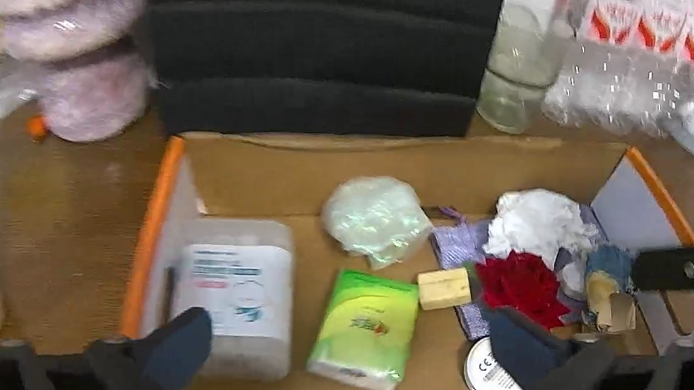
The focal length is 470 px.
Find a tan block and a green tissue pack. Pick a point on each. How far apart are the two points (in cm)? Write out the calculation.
Tan block: pixel (443, 289), depth ≈ 27.7 cm
Green tissue pack: pixel (364, 329), depth ≈ 24.5 cm
Gap across the image ≈ 5.0 cm
Depth gap = 27.7 − 24.5 = 3.2 cm
Straight-line distance = √(gap across the image² + depth gap²) = √(5.0² + 3.2²) = 5.9 cm
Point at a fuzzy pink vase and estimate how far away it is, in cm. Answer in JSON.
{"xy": [66, 9], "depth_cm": 27.5}
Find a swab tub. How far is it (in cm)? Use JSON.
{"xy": [235, 297], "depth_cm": 22.8}
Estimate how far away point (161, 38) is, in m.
0.308
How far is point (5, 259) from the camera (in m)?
0.275
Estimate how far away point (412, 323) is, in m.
0.254
